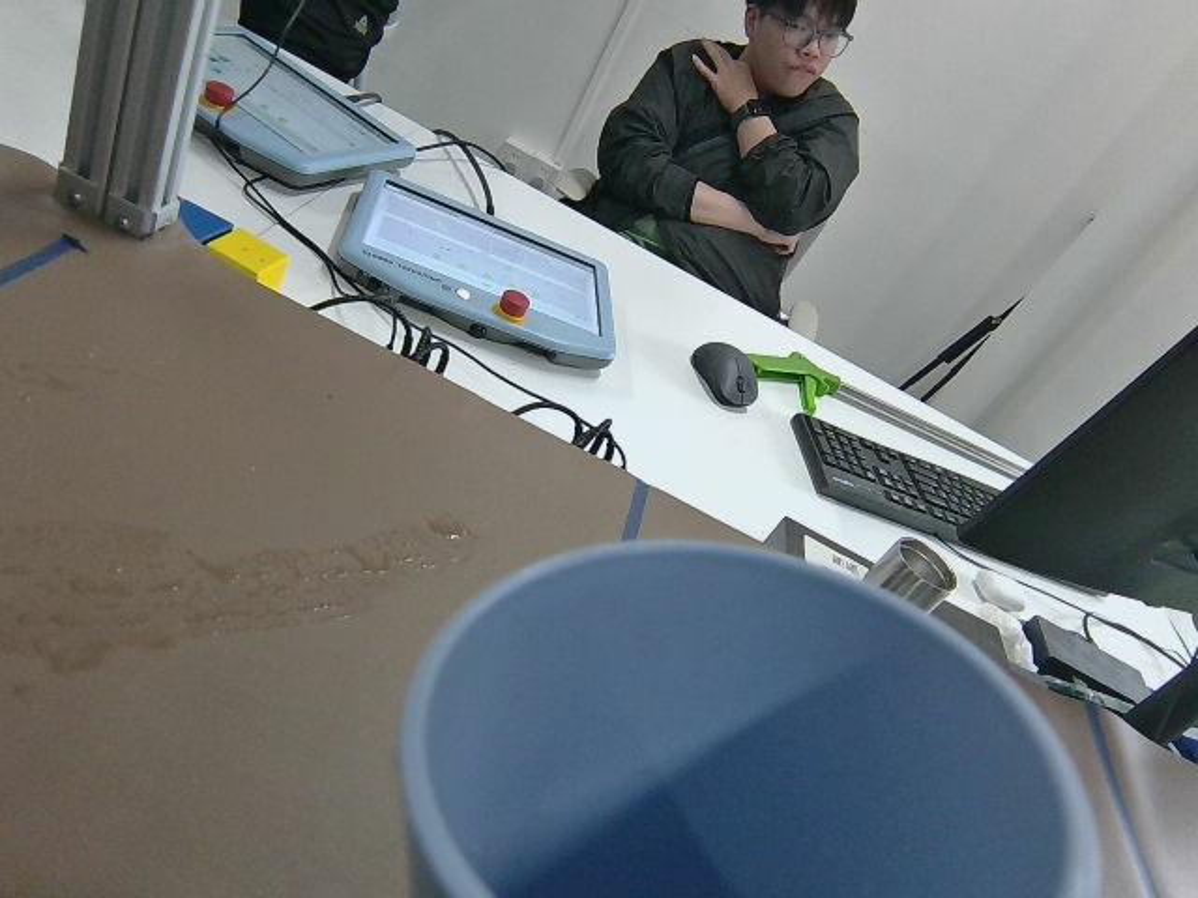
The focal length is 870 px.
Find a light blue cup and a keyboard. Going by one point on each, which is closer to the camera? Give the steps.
Light blue cup: pixel (646, 719), depth ≈ 15.2 cm
Keyboard: pixel (858, 472), depth ≈ 99.4 cm
Comparison: 15.2 < 99.4
Closer: light blue cup
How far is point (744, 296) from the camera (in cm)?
162.5
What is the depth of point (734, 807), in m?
0.157
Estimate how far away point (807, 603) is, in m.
0.143
